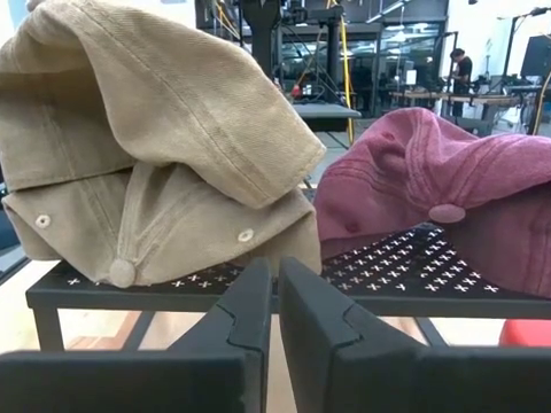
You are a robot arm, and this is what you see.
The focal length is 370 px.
Depth of point [387, 40] from the viewer (cm)?
420.2
Of point [449, 174] and point [379, 155], which has the smaller depth?
point [449, 174]
Please report the distance between the lens and point [317, 113]. Answer in cm.
115.8
Please tell me the depth of point [528, 317] as seen from the camera. Answer in cm.
23.4
Does the gap between the lens and point [359, 263] exceed 10 cm? Return a boolean.
true
